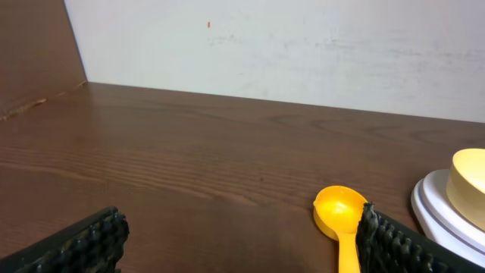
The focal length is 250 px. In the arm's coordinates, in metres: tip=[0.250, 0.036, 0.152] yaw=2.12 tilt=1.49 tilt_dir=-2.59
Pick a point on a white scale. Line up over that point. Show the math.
White scale: at (428, 209)
Where the gripper would land: below the image
Gap right in the image ≈ 0.224 m
Gap up in the image ≈ 0.141 m
Image right, in the arm's axes = (cos(yaw), sin(yaw)) = (cos(2.12), sin(2.12)) = (-0.522, 0.853)
Image up, in the arm's axes = (-sin(yaw), cos(yaw)) = (-0.853, -0.522)
Move = gap right × image right + gap up × image up = 0.224 × (-0.522, 0.853) + 0.141 × (-0.853, -0.522) = (-0.237, 0.117) m
New position = tip + move = (0.250, 0.036) + (-0.237, 0.117) = (0.013, 0.153) m
Distance to move = √((-0.237)² + 0.117²) = 0.264 m
Lined up before moving (within 0.02 m)? 0.264 ≥ 0.02, so no
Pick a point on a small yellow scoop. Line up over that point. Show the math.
Small yellow scoop: at (339, 215)
Where the gripper would land: below the image
Gap right in the image ≈ 0.126 m
Gap up in the image ≈ 0.149 m
Image right, in the arm's axes = (cos(yaw), sin(yaw)) = (cos(2.12), sin(2.12)) = (-0.522, 0.853)
Image up, in the arm's axes = (-sin(yaw), cos(yaw)) = (-0.853, -0.522)
Move = gap right × image right + gap up × image up = 0.126 × (-0.522, 0.853) + 0.149 × (-0.853, -0.522) = (-0.193, 0.030) m
New position = tip + move = (0.250, 0.036) + (-0.193, 0.030) = (0.057, 0.066) m
Distance to move = √((-0.193)² + 0.030²) = 0.195 m
Lined up before moving (within 0.02 m)? 0.195 ≥ 0.02, so no
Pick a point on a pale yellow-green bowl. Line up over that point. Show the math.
Pale yellow-green bowl: at (470, 184)
Where the gripper would land: below the image
Gap right in the image ≈ 0.231 m
Gap up in the image ≈ 0.123 m
Image right, in the arm's axes = (cos(yaw), sin(yaw)) = (cos(2.12), sin(2.12)) = (-0.522, 0.853)
Image up, in the arm's axes = (-sin(yaw), cos(yaw)) = (-0.853, -0.522)
Move = gap right × image right + gap up × image up = 0.231 × (-0.522, 0.853) + 0.123 × (-0.853, -0.522) = (-0.226, 0.133) m
New position = tip + move = (0.250, 0.036) + (-0.226, 0.133) = (0.024, 0.169) m
Distance to move = √((-0.226)² + 0.133²) = 0.262 m
Lined up before moving (within 0.02 m)? 0.262 ≥ 0.02, so no
